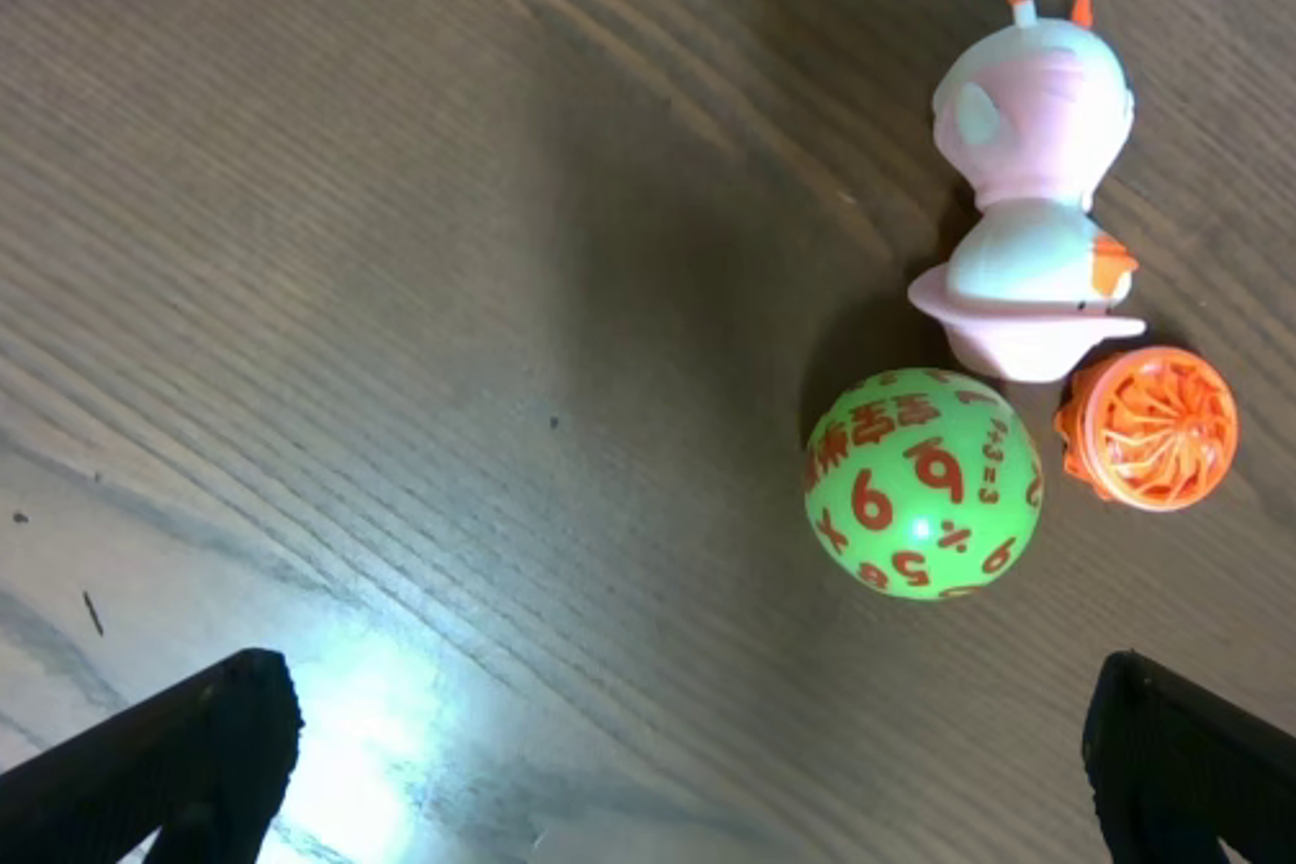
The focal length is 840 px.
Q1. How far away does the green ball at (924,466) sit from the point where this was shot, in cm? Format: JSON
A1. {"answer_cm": 21.1}

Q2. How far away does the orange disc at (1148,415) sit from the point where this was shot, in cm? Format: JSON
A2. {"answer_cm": 26.1}

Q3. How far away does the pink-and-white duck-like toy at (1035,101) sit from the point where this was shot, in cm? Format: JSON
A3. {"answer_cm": 23.4}

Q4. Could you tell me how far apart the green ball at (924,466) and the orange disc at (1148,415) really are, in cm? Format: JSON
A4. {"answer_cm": 10.0}

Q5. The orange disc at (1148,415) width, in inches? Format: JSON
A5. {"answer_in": 2.1}

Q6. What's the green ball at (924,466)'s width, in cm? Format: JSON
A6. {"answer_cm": 6.2}

